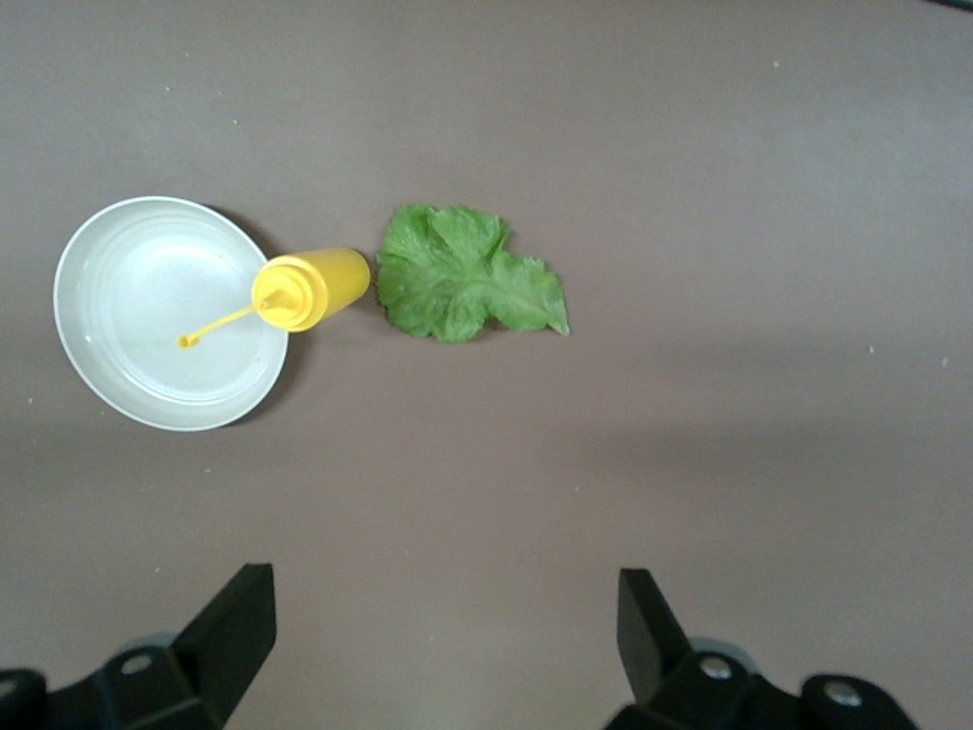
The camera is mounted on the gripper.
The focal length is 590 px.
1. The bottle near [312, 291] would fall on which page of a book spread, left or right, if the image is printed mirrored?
right
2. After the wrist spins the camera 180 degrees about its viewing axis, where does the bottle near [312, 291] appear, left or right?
right
